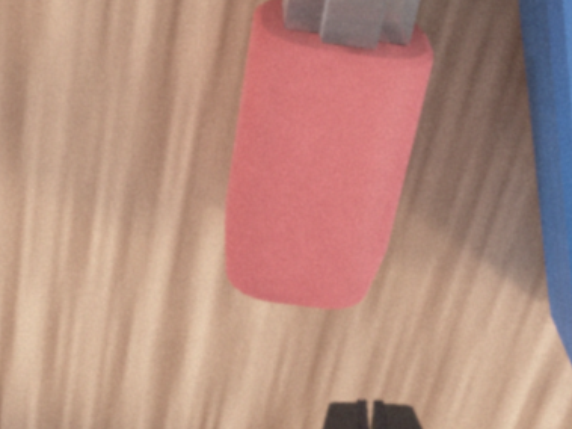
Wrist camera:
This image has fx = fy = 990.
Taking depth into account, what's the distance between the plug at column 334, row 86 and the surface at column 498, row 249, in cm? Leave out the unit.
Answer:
3.7
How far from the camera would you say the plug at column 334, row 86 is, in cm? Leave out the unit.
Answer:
8.7
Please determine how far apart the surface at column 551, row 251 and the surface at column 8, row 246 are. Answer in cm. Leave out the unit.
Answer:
6.1
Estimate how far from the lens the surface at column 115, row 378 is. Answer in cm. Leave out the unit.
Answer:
12.3
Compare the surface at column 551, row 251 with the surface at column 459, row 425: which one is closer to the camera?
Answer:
surface at column 551, row 251
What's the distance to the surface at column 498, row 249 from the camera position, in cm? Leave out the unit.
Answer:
11.4
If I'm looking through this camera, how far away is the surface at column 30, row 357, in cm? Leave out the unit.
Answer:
12.1
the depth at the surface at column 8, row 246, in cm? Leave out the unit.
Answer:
11.2
